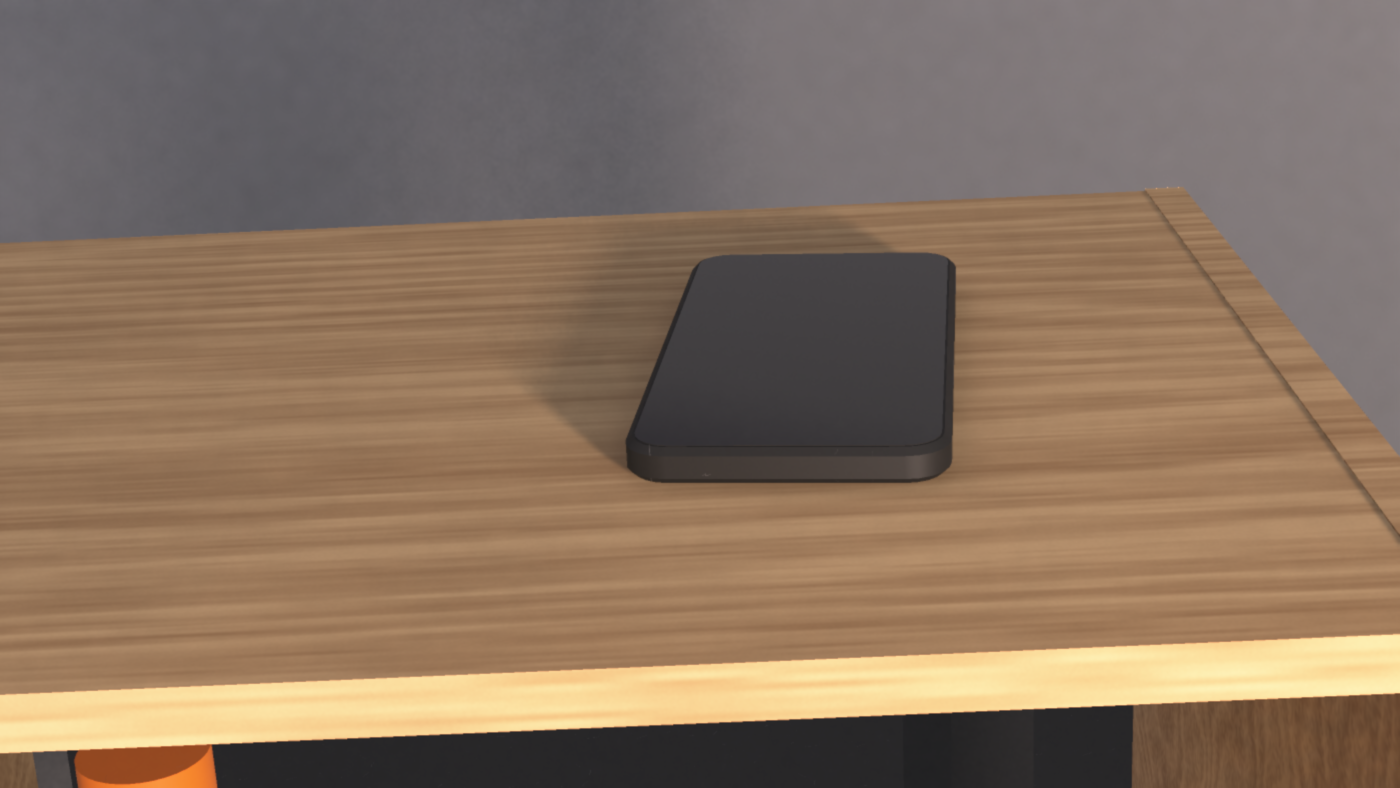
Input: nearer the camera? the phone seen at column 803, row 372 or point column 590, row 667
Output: Point column 590, row 667.
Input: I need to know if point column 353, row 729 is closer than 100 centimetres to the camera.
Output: Yes.
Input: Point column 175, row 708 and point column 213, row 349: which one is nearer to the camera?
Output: Point column 175, row 708.
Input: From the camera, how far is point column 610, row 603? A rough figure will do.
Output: 41 centimetres.
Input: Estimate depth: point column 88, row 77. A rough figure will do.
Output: 423 centimetres.
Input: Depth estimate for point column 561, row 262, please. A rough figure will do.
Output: 62 centimetres.
